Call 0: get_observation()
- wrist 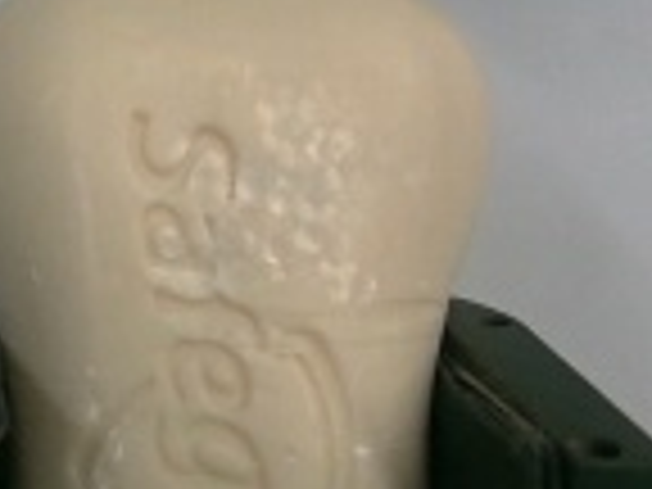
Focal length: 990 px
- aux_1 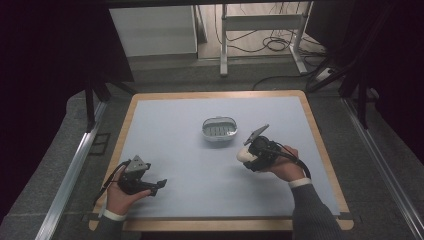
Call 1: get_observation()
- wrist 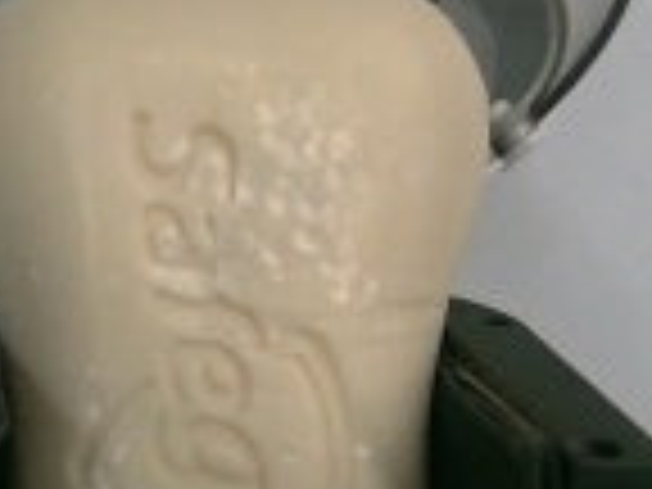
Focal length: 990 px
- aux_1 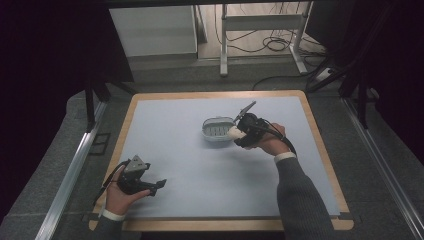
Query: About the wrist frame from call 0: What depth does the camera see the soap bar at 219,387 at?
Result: Estimated at 0.078 m.
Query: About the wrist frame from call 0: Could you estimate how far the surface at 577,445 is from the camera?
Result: 0.076 m from the camera.
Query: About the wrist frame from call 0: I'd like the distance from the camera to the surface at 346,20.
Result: Estimated at 0.086 m.
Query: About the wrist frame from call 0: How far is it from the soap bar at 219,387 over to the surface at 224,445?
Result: Around 0.005 m, point to point.
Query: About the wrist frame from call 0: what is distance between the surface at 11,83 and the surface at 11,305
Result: ~0.018 m
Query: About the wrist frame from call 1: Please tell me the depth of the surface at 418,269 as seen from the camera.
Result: About 0.086 m.
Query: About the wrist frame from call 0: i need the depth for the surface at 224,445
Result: Around 0.077 m.
